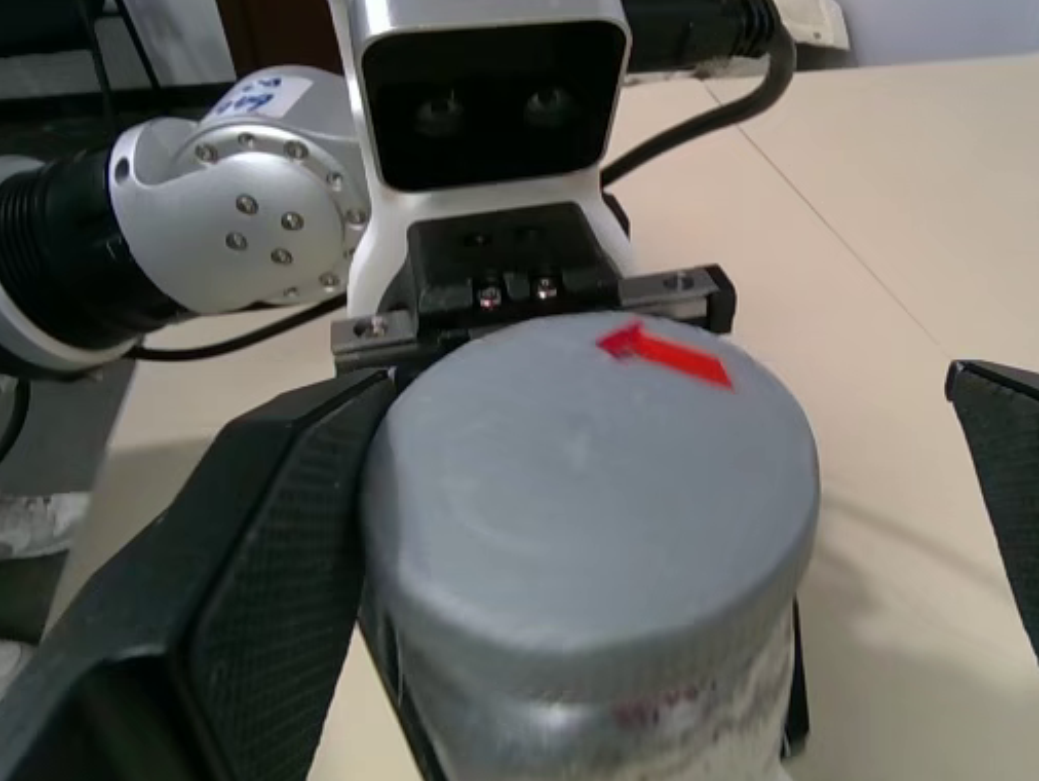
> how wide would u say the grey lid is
4.6 cm.
